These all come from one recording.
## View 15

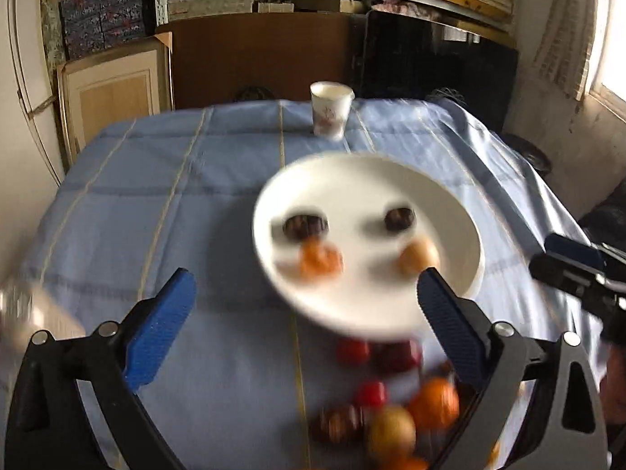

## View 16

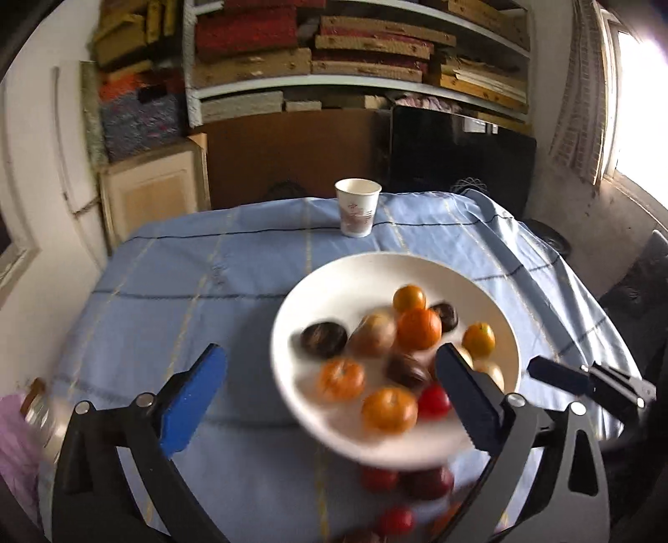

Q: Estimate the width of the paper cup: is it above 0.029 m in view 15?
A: Yes
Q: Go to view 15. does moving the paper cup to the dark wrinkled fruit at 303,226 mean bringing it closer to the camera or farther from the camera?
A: Closer
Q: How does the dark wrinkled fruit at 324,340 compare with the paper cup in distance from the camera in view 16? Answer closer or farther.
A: Closer
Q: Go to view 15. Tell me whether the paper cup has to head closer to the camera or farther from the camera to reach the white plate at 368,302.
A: Closer
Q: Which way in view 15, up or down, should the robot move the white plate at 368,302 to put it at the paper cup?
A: Up
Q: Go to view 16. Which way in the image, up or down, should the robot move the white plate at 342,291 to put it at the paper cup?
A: Up
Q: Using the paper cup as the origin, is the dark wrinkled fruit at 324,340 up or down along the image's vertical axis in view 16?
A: Down
